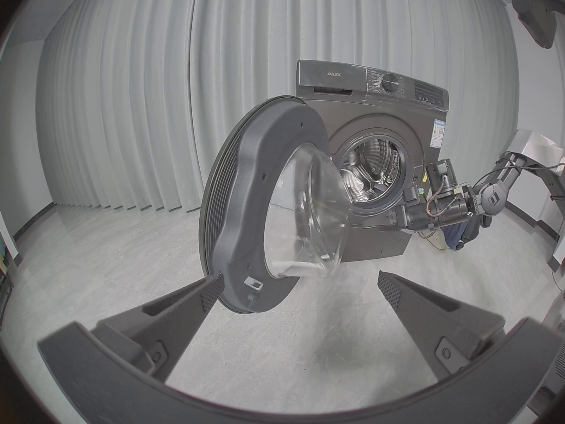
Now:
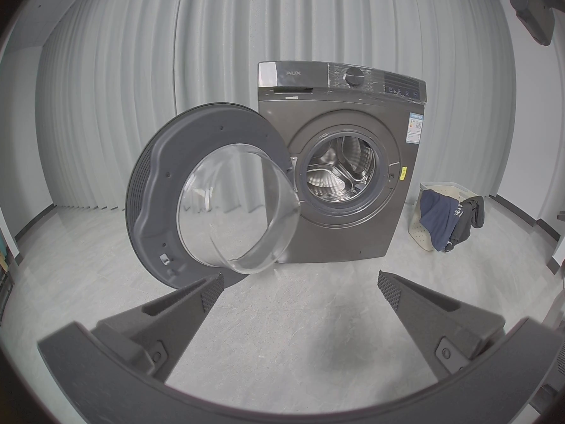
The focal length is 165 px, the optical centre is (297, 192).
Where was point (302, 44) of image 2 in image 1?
[323, 44]
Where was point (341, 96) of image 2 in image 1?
[377, 100]
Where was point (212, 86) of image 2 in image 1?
[230, 83]
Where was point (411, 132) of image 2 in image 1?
[434, 137]
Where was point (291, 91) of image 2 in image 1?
[329, 92]
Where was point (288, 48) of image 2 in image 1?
[309, 48]
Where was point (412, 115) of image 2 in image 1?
[436, 121]
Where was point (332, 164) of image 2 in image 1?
[353, 164]
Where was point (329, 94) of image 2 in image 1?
[367, 98]
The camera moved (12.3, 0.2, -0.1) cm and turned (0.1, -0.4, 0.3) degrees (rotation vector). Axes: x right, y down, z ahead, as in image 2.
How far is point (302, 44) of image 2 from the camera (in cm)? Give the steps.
In image 1: (323, 44)
Lens distortion: too large to triangulate
Estimated depth ≈ 74.9 cm
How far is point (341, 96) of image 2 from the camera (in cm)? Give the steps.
In image 1: (377, 100)
Lens distortion: too large to triangulate
Estimated depth ≈ 45.8 cm
